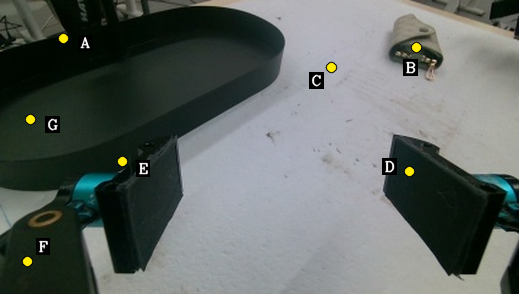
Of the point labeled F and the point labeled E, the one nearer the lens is the point labeled F.
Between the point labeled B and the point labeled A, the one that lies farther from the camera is the point labeled B.
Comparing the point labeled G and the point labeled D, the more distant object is the point labeled G.
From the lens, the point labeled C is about 319 millimetres away.
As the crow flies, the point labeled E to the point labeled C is 250 millimetres.
